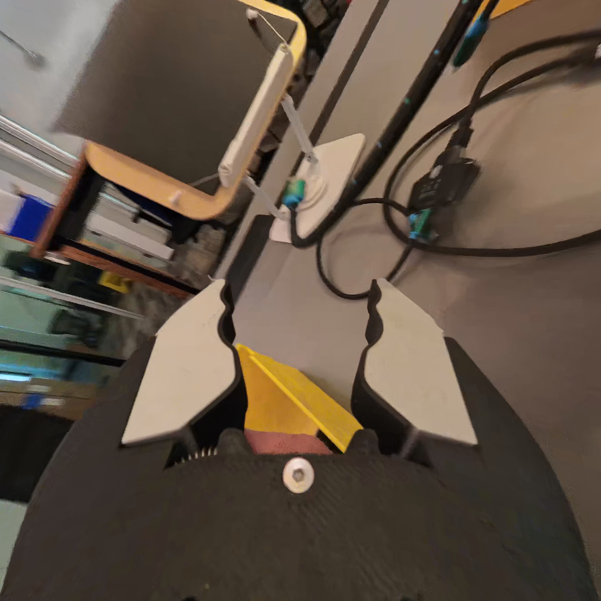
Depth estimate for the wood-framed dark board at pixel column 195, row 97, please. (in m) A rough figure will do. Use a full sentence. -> In this image, the depth of the wood-framed dark board at pixel column 195, row 97 is roughly 0.37 metres.
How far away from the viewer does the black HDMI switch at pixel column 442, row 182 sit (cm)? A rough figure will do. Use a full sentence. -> Relative to the camera, the black HDMI switch at pixel column 442, row 182 sits at a depth of 25 centimetres.
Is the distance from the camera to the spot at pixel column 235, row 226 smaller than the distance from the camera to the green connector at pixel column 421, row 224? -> No.
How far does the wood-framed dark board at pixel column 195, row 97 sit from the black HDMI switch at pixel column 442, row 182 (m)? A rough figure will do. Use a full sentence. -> A string stretched from the black HDMI switch at pixel column 442, row 182 to the wood-framed dark board at pixel column 195, row 97 would measure 0.36 metres.
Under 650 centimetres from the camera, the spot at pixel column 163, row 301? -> Yes.
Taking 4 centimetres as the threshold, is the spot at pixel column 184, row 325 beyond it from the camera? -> Yes.
